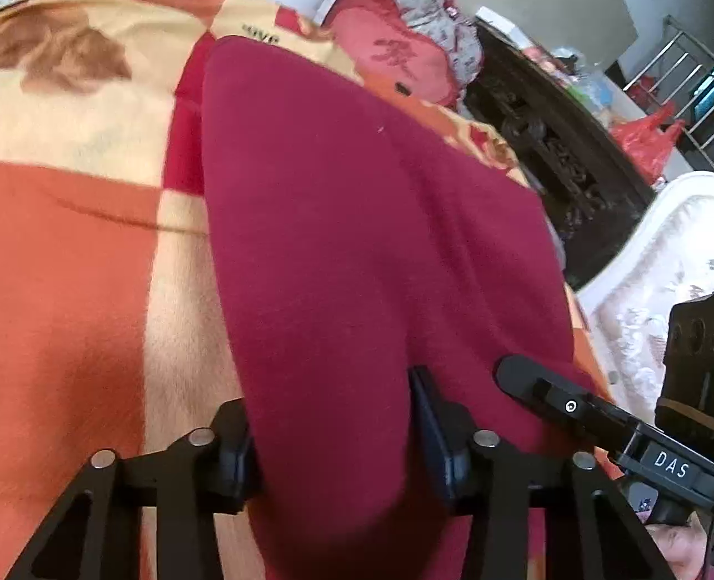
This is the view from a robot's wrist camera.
Q1. Point (292, 485) vs point (162, 442): is the first one farther from the camera? True or false?
A1. False

Q2. Point (602, 390) vs point (83, 155): is the first one farther from the camera? True or false?
A2. True

Q3. Point (191, 234) vs point (618, 349): is the first one farther from the camera? True or false?
A3. False

Q4. How far away from the viewer does point (452, 504) sit in meters? Digits only.
A4. 0.067

Q5. How far are point (162, 442) and point (618, 349) from each other in meters? Digits only.
A5. 0.691

